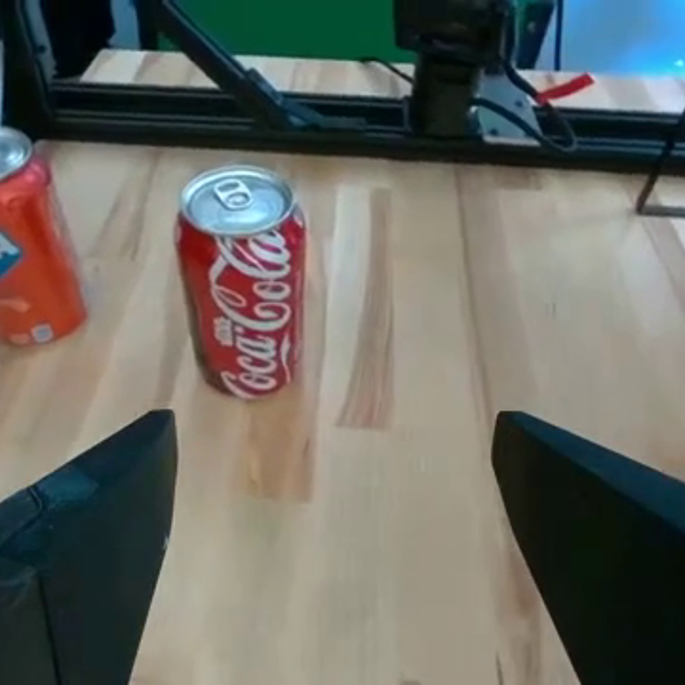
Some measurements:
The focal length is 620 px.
Along where the gripper points, the separation between its tips and the Coca-Cola can is 182 millimetres.
Taken left-right from the claw, the Coca-Cola can is located 35 millimetres left.
